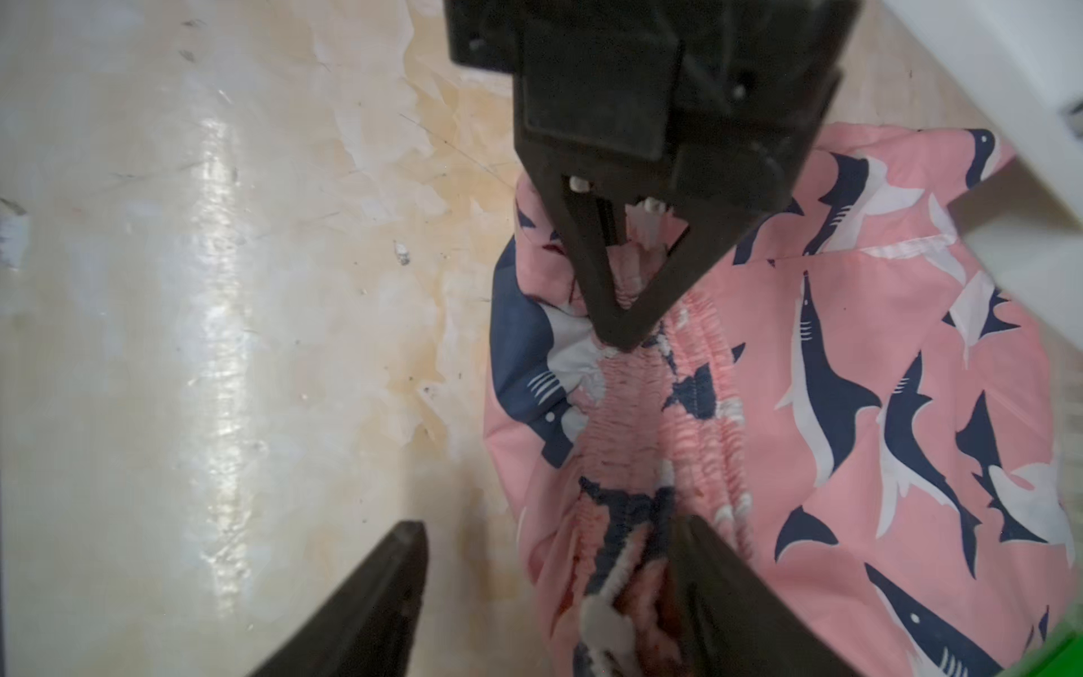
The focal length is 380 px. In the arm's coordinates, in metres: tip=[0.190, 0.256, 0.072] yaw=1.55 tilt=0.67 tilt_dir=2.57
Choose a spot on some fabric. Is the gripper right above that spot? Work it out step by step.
Fabric: pixel (825, 407)
Where the gripper would land: (485, 482)
Error right in the image ≈ 0.172 m
Error up in the image ≈ 0.027 m
Image right, in the arm's axes = (cos(yaw), sin(yaw)) = (cos(1.55), sin(1.55)) = (0.021, 1.000)
Image up, in the arm's axes = (-sin(yaw), cos(yaw)) = (-1.000, 0.021)
Move = error right × image right + error up × image up = 0.172 × (0.021, 1.000) + 0.027 × (-1.000, 0.021) = (-0.023, 0.173) m
Target = tip + move = (0.190, 0.256) + (-0.023, 0.173) = (0.167, 0.429) m
Distance to move = √((-0.023)² + 0.173²) = 0.175 m
Lined up (within 0.02 m)? 0.175 ≥ 0.02, so no
